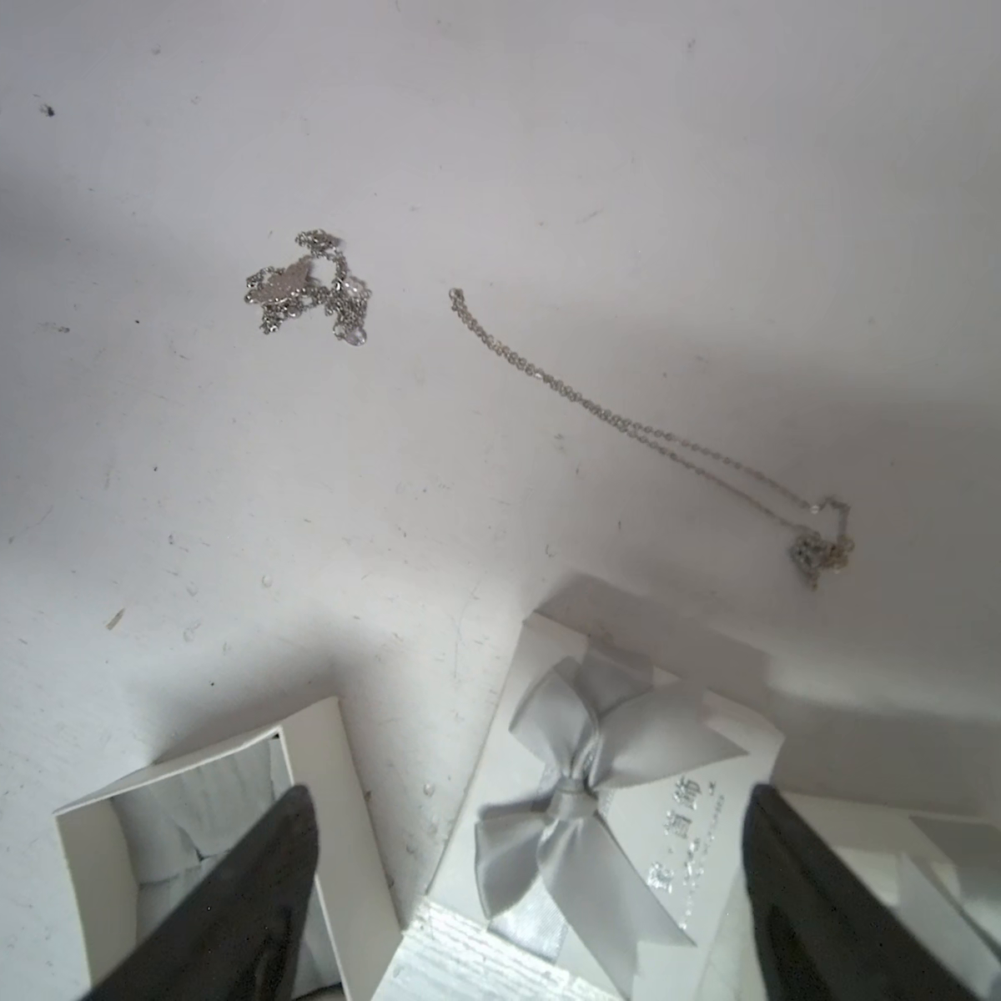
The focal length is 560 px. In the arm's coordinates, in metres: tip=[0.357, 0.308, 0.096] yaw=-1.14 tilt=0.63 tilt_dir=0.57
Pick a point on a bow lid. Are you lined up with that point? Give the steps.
Bow lid: at (599, 782)
Where the gripper would land if lowered straight down: (555, 734)
Gap right in the image ≈ 0.012 m
Gap up in the image ≈ -0.011 m
Image right, in the arm's axes = (cos(yaw), sin(yaw)) = (cos(-1.14), sin(-1.14)) = (0.418, -0.909)
Image up, in the arm's axes = (-sin(yaw), cos(yaw)) = (0.909, 0.418)
Move = gap right × image right + gap up × image up = 0.012 × (0.418, -0.909) + (-0.011) × (0.909, 0.418) = (-0.005, -0.016) m
Target = tip + move = (0.357, 0.308) + (-0.005, -0.016) = (0.352, 0.292) m
Distance to move = √((-0.005)² + (-0.016)²) = 0.017 m
Lined up (within 0.02 m)? 0.017 < 0.02, so yes
